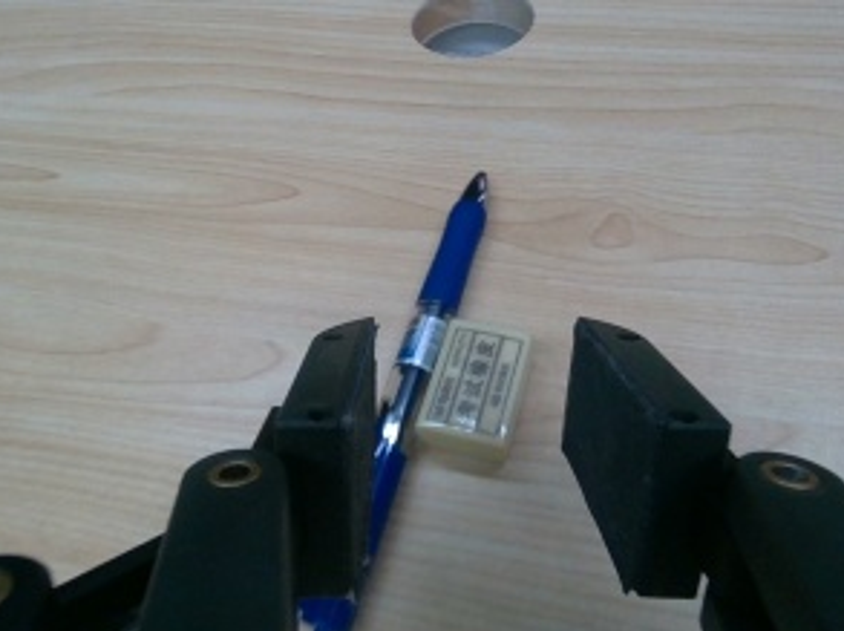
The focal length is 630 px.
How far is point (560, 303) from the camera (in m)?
0.178
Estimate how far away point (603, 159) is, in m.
0.206
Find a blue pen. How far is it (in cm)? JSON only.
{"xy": [329, 612], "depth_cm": 13.5}
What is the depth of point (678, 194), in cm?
19.4
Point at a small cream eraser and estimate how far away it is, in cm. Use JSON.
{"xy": [473, 396], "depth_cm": 15.2}
